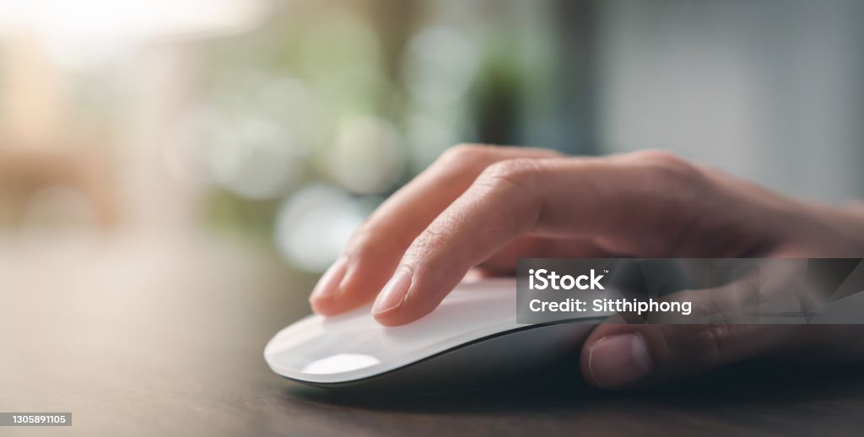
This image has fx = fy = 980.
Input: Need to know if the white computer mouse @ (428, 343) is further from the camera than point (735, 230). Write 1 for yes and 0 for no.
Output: 0
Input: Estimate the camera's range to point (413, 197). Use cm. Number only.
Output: 34
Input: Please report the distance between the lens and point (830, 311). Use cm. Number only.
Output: 29
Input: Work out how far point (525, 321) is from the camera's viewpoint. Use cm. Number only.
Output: 26
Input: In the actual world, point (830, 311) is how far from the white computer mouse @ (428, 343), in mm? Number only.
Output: 126
